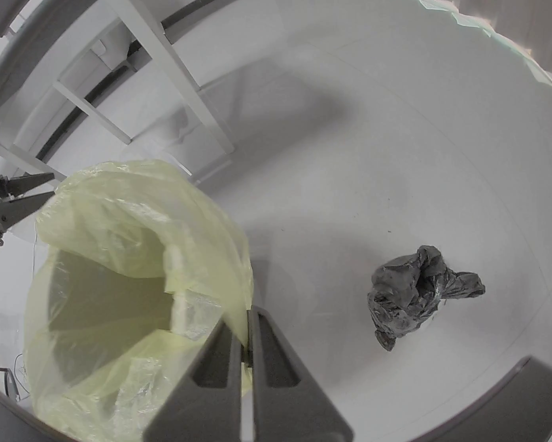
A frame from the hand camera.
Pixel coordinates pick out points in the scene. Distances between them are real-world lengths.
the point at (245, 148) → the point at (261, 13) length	94.8 cm
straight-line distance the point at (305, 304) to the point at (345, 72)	55.1 cm
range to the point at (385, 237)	31.6 cm
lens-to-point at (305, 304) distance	31.4 cm
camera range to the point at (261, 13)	75.2 cm
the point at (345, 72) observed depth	45.4 cm
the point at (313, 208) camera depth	36.2 cm
